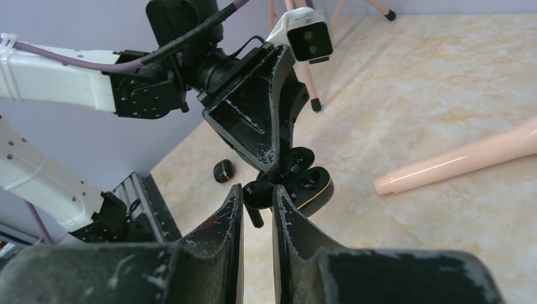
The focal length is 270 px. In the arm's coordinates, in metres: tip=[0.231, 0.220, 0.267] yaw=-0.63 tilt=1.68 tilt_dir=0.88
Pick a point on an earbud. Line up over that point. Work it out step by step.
Earbud: pixel (252, 192)
Spot straight below the gripper: (261, 191)
Error right in the image ≈ -0.003 m
Error up in the image ≈ -0.002 m
Image right, in the arm's axes = (cos(yaw), sin(yaw)) = (cos(-0.63), sin(-0.63)) = (0.808, -0.589)
Image up, in the arm's axes = (-sin(yaw), cos(yaw)) = (0.589, 0.808)
Move = error right * image right + error up * image up = -0.003 * (0.808, -0.589) + (-0.002) * (0.589, 0.808) = (-0.004, 0.000) m
New position = tip + move = (0.231, 0.220) + (-0.004, 0.000) = (0.227, 0.220) m
Length of the move = sqrt((-0.004)^2 + 0.000^2) = 0.004 m
Already lined up (within 0.02 m)? 0.004 < 0.02, so yes
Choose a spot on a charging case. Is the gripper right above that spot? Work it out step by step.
Charging case: pixel (308, 183)
Spot straight below the gripper: (261, 191)
Error right in the image ≈ 0.011 m
Error up in the image ≈ 0.043 m
Image right, in the arm's axes = (cos(yaw), sin(yaw)) = (cos(-0.63), sin(-0.63)) = (0.808, -0.589)
Image up, in the arm's axes = (-sin(yaw), cos(yaw)) = (0.589, 0.808)
Move = error right * image right + error up * image up = 0.011 * (0.808, -0.589) + 0.043 * (0.589, 0.808) = (0.034, 0.028) m
New position = tip + move = (0.231, 0.220) + (0.034, 0.028) = (0.265, 0.248) m
Length of the move = sqrt(0.034^2 + 0.028^2) = 0.044 m
Lined up (within 0.02 m)? 0.044 >= 0.02, so no
